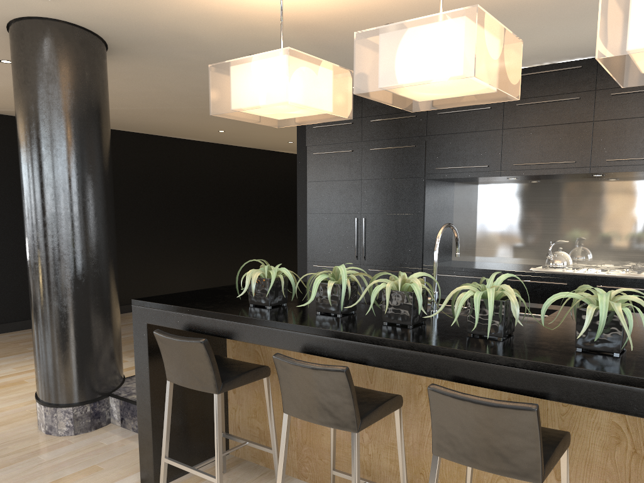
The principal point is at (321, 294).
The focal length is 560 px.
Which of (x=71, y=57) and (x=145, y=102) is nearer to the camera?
(x=71, y=57)

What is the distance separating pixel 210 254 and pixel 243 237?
2.81ft

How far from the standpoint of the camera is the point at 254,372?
9.31 feet

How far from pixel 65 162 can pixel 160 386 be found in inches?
65.8

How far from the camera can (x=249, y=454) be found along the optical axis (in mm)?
3458

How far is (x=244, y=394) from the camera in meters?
3.42

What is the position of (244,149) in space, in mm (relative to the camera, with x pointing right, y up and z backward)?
(-1438, 2690, -10276)

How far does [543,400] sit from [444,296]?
36.8 inches

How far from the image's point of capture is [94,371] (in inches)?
154

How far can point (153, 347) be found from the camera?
302 cm

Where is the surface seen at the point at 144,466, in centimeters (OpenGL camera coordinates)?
(-100, -97, -314)

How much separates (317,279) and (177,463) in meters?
1.22

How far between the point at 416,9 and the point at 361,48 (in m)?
1.24

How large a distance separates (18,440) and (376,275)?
9.44 feet

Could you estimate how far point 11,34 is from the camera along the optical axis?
11.7 feet

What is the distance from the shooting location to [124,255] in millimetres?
8438

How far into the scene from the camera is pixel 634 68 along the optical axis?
2.23 meters

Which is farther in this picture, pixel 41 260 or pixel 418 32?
pixel 41 260

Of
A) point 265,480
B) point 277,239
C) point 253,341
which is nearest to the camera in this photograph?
point 253,341

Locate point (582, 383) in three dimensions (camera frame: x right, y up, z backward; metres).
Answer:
(0.80, -0.27, -1.70)

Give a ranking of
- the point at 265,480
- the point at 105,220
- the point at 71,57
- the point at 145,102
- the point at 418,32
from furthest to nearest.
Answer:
1. the point at 145,102
2. the point at 105,220
3. the point at 71,57
4. the point at 265,480
5. the point at 418,32

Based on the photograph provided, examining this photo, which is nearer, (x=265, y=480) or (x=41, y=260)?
(x=265, y=480)

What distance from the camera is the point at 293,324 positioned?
2.36m
